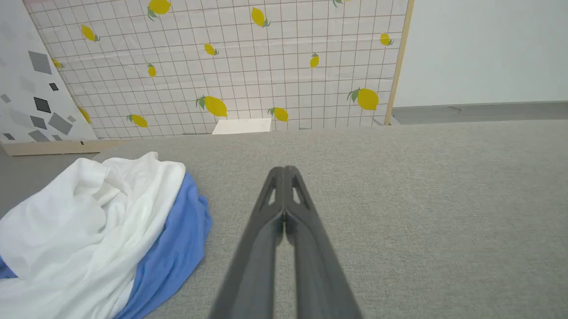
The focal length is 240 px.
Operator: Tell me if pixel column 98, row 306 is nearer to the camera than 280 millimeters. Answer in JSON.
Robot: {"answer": true}
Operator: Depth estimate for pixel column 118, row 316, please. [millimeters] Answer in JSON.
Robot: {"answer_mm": 184}
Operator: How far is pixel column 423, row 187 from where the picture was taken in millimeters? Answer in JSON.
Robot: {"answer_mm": 293}
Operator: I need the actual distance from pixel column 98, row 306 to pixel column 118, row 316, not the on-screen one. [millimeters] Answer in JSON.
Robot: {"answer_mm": 19}
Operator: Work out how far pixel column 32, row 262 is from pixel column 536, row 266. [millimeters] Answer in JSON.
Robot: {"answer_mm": 424}
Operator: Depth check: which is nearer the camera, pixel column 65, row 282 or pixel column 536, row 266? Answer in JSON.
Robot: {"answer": "pixel column 65, row 282"}
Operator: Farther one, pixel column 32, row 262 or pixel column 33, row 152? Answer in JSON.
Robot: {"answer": "pixel column 33, row 152"}
